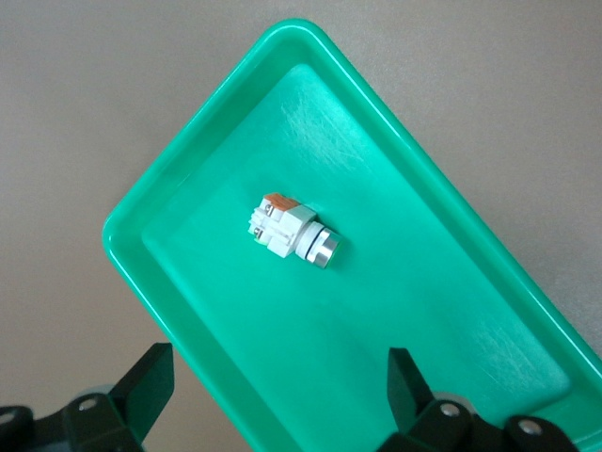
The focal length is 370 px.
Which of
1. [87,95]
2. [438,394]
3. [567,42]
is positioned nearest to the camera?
[567,42]

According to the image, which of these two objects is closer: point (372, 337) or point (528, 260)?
point (528, 260)

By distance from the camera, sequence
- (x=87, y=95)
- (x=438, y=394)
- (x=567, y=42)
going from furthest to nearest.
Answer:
(x=87, y=95) > (x=438, y=394) > (x=567, y=42)

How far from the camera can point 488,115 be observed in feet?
0.746

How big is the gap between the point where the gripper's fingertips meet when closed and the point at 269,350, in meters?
0.151

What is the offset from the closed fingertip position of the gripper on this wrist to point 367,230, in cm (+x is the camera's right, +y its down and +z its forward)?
(5.6, -6.2, 10.0)

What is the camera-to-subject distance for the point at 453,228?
0.784 ft

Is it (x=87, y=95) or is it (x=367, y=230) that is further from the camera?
(x=87, y=95)

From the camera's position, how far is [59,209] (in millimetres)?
351

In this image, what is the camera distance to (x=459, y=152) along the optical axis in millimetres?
236

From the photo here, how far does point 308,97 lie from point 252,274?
144mm

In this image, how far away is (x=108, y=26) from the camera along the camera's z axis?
0.297m

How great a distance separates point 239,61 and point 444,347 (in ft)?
0.807

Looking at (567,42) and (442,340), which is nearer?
(567,42)

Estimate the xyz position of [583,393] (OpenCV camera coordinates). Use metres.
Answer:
(0.180, 0.105, 0.232)

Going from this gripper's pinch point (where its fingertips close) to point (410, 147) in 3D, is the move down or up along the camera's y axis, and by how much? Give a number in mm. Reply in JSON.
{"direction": "up", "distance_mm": 113}

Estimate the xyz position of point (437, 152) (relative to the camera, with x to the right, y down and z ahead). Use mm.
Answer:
(88, -52, 240)

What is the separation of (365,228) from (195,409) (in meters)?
0.241

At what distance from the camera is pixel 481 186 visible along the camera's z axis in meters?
0.236

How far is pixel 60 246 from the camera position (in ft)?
1.178

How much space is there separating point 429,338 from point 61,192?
352 millimetres

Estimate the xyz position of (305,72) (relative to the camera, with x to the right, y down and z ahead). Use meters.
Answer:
(0.001, -0.111, 0.256)

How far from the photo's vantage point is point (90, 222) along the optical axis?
342 millimetres

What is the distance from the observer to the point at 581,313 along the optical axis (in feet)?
0.761

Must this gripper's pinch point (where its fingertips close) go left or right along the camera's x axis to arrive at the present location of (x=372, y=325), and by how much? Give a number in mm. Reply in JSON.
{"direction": "right", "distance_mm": 63}

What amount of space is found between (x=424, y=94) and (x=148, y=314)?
300mm

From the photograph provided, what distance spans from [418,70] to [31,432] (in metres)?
0.256
